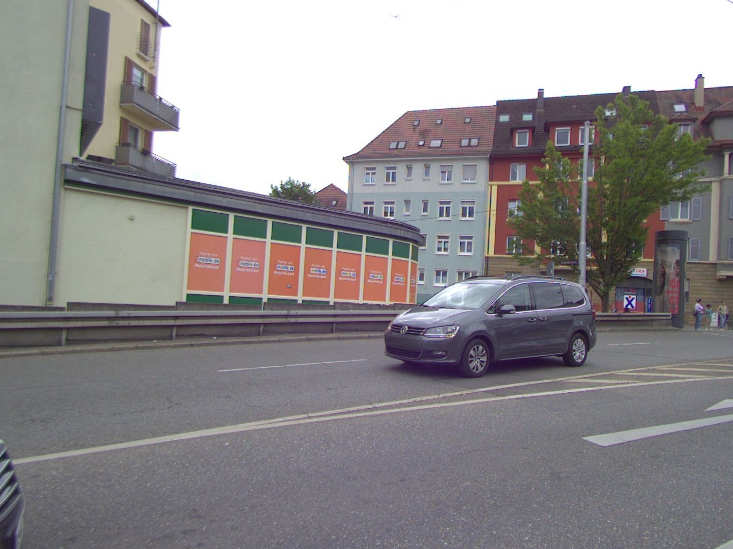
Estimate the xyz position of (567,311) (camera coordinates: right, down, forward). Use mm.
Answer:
(3944, 711, 9436)

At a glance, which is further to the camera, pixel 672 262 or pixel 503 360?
pixel 672 262

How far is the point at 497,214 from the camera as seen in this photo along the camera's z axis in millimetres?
44910

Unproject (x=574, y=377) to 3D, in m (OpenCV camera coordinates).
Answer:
(3.31, 1.58, 7.62)

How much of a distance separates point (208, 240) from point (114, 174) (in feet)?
8.97

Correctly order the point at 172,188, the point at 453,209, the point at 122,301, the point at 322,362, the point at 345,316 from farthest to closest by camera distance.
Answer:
the point at 453,209, the point at 345,316, the point at 172,188, the point at 122,301, the point at 322,362

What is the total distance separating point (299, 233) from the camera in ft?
48.4

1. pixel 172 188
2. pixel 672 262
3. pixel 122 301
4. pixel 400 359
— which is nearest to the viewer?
pixel 400 359

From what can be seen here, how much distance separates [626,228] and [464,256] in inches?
932

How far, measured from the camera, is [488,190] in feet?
149

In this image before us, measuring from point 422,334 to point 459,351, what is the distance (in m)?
0.76

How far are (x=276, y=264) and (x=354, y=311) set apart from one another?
2.74 m

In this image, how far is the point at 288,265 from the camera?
1458cm

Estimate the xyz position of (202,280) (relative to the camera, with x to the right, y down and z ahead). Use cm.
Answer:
(-446, 16, 1301)

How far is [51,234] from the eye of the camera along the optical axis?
1082 centimetres

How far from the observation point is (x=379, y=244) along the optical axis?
16.8 metres

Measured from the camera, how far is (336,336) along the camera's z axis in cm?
1244

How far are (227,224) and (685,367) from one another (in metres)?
11.3

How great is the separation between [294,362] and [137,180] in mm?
6732

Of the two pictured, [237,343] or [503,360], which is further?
[237,343]

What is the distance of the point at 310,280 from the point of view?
15.0 m

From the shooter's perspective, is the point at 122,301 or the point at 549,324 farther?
the point at 122,301

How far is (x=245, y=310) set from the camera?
1174 cm
